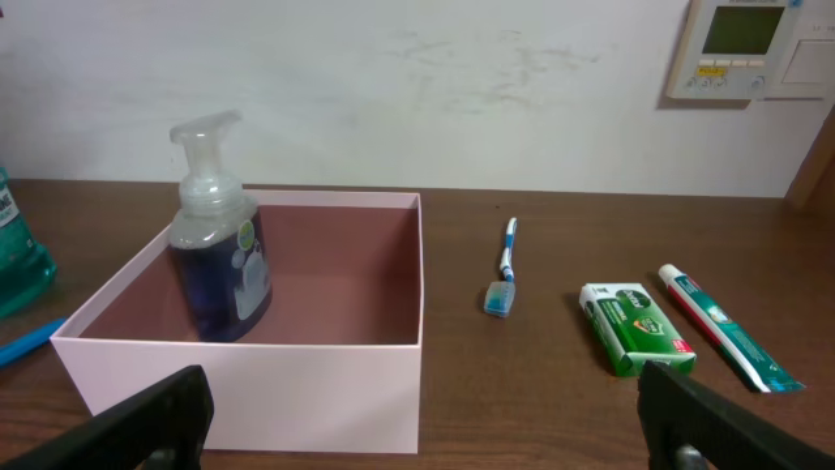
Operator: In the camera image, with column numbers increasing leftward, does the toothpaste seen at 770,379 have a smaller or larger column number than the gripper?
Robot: smaller
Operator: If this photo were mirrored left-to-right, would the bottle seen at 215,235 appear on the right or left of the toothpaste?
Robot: right
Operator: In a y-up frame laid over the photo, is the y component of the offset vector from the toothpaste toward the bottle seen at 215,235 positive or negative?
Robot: positive
